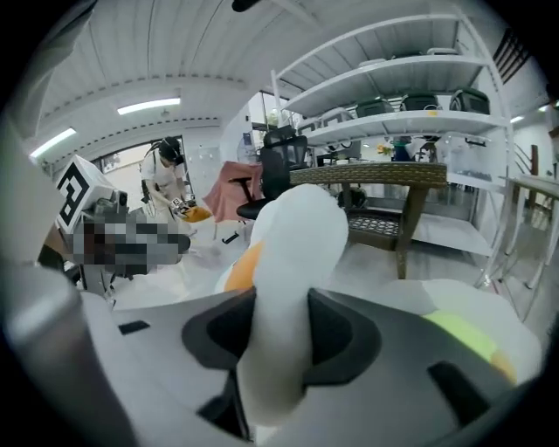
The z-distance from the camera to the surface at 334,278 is 799 millimeters.
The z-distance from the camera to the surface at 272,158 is 1285 millimeters.
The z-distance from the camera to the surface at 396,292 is 366 millimeters.
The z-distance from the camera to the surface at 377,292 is 395 millimeters.
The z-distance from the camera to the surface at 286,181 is 1242 millimeters.
